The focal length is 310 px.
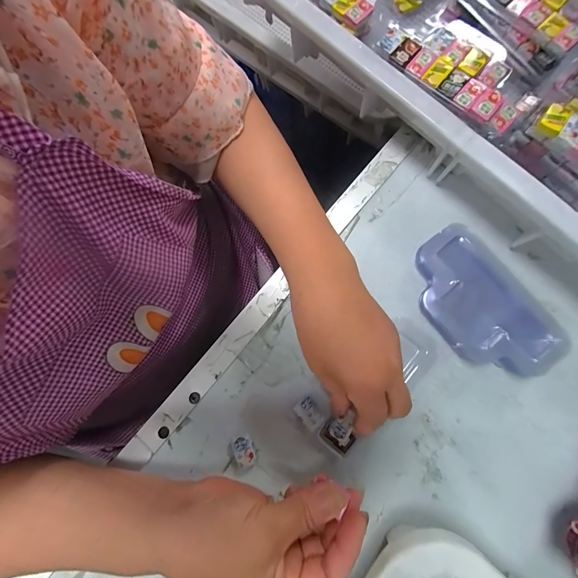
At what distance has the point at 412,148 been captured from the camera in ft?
1.017

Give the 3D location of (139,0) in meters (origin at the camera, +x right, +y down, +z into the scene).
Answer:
(-0.088, -0.170, 0.176)

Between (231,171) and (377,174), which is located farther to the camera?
(377,174)

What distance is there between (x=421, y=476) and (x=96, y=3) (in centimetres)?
38.6

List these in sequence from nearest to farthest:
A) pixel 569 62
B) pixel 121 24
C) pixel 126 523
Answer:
pixel 121 24 → pixel 126 523 → pixel 569 62

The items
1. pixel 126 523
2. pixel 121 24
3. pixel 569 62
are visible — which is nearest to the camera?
pixel 121 24

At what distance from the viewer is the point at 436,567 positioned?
0.198 meters

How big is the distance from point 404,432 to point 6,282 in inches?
12.02

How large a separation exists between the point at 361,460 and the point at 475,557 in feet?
0.309

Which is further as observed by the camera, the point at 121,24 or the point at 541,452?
the point at 541,452

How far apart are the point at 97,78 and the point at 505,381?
37.0 cm

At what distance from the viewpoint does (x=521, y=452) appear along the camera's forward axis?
268 millimetres

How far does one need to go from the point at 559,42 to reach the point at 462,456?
36.5 cm

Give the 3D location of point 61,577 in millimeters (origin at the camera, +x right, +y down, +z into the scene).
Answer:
(-190, 240, 273)

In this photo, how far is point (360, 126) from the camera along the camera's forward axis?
0.475 m

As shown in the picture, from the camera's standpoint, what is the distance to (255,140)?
0.256m

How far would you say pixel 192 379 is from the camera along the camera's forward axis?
0.290 meters

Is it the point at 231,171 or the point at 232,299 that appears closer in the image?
the point at 231,171

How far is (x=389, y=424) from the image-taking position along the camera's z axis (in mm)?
275

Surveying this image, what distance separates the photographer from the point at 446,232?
0.275 m

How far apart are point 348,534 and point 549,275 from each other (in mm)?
288

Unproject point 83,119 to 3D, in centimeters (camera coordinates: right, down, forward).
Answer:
(-11.2, -9.3, 16.7)

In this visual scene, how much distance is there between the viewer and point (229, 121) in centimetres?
24.0
